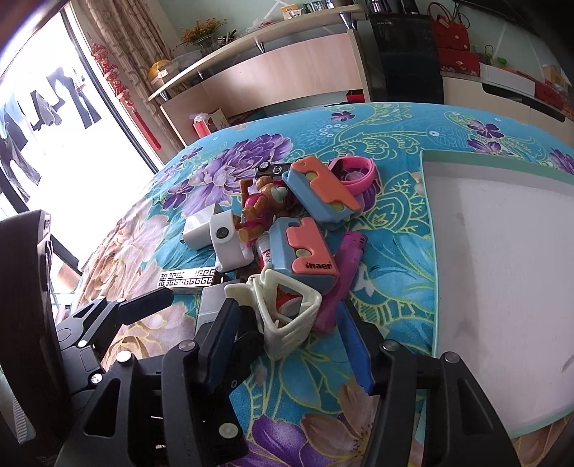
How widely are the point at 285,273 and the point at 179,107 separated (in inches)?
63.85

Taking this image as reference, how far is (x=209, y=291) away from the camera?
0.517 feet

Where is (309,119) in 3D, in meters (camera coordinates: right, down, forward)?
(0.043, -0.232, 0.350)

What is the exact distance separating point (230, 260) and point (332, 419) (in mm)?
129

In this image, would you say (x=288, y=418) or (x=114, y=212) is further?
(x=114, y=212)

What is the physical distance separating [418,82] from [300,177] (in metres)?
1.184

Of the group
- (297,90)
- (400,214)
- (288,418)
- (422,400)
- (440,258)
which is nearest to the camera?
(422,400)

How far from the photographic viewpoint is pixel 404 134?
0.238 m

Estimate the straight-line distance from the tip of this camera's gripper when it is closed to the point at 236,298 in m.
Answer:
0.031

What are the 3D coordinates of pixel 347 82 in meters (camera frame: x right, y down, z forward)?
(0.381, -1.021, 1.042)

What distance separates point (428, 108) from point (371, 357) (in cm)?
40.2

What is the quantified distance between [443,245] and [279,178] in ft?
0.529

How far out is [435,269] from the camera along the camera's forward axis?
10.3 centimetres

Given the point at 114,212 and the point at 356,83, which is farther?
the point at 114,212

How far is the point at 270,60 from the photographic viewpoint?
104.2 cm

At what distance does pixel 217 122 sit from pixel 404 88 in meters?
1.166

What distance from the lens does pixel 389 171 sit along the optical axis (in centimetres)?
21.0

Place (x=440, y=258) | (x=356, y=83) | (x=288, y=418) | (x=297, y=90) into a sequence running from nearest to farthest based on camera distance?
(x=288, y=418) → (x=440, y=258) → (x=356, y=83) → (x=297, y=90)

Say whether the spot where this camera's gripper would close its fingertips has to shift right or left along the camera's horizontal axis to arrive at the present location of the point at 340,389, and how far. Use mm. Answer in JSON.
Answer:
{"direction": "right", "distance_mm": 31}

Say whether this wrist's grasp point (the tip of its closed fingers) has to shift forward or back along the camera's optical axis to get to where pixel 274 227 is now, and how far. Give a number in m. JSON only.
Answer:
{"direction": "forward", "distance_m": 0.040}

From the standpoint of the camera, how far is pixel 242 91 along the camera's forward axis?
129.7 centimetres

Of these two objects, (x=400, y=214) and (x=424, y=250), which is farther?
(x=400, y=214)

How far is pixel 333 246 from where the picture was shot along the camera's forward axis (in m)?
0.174

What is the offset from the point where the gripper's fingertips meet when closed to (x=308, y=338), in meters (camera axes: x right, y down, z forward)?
(0.014, 0.023, 0.005)

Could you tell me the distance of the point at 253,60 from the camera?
1.062m

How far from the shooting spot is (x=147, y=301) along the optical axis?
0.150 meters

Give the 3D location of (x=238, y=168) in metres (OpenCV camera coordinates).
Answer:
(-0.075, -0.123, 0.324)
